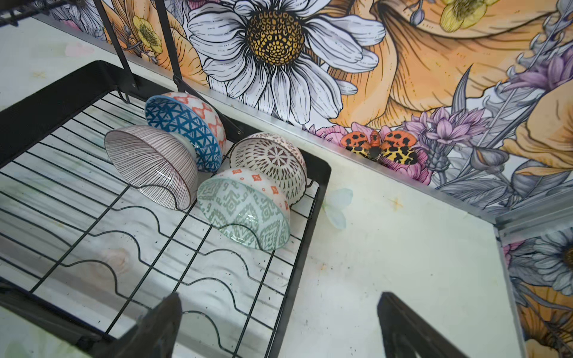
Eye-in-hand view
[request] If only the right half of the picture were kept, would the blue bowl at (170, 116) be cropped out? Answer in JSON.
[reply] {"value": "yes"}
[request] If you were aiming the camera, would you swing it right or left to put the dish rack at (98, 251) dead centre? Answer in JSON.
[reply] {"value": "left"}
